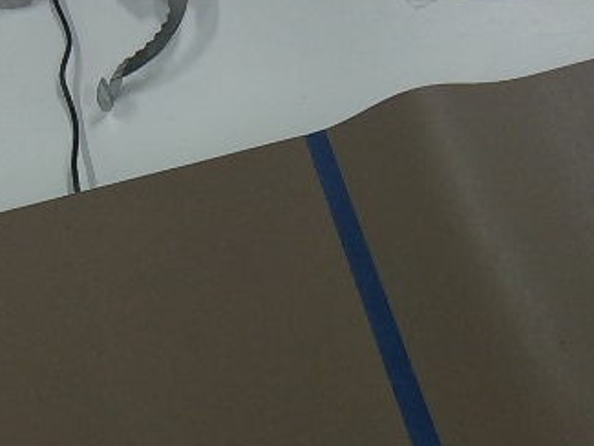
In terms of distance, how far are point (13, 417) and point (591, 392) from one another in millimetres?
226

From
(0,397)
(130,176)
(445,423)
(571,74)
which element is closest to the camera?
(445,423)

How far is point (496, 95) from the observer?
1.323 ft

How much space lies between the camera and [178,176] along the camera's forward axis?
0.393 m

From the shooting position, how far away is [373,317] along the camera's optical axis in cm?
34.6

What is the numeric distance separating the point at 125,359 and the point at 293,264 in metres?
0.081

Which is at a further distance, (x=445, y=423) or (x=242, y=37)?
(x=242, y=37)

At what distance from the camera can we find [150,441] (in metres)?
0.324

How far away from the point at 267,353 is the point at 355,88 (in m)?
0.263

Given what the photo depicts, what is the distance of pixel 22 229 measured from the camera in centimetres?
38.4

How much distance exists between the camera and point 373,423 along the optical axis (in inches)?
12.62

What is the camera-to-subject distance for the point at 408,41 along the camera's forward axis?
577 millimetres

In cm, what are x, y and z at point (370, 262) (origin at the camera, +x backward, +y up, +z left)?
(-36.0, -1.7, -3.1)

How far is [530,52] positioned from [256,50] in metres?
0.179

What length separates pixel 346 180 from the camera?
38.4cm

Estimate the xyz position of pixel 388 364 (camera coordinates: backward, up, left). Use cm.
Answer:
(-33.4, -5.6, -3.6)

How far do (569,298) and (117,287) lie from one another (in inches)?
7.38

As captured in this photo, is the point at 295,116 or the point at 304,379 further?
the point at 295,116

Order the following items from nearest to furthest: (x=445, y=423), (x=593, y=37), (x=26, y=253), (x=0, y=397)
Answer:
(x=445, y=423) → (x=0, y=397) → (x=26, y=253) → (x=593, y=37)

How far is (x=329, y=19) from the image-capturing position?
59.4cm

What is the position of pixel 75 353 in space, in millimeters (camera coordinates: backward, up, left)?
(-348, -54, 92)

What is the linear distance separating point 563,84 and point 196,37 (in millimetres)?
278

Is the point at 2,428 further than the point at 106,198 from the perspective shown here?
No
